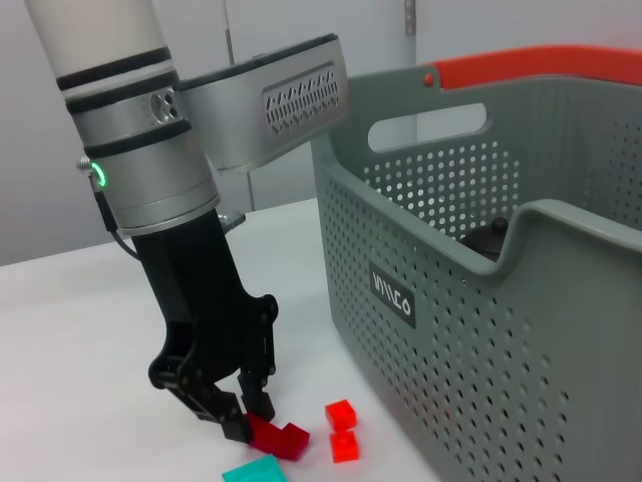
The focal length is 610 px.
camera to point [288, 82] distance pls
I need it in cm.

31.7 cm

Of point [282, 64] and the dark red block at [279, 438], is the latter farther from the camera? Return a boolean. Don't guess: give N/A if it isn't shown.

true

